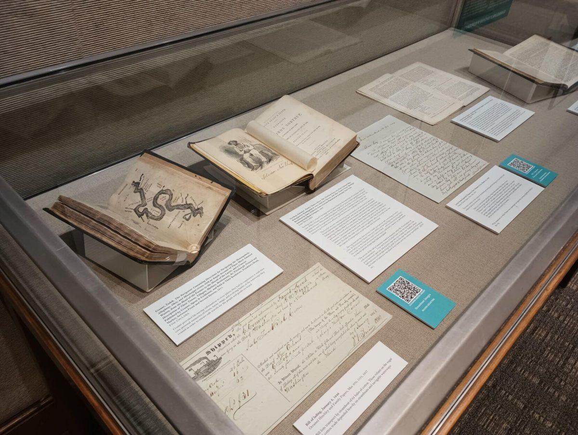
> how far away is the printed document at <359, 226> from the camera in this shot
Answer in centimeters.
100
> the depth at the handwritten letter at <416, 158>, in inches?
45
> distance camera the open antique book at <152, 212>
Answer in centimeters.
92
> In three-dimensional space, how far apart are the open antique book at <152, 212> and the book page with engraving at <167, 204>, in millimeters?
23
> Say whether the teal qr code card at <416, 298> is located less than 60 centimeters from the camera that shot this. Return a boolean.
false
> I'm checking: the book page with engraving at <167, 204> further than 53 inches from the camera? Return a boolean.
false
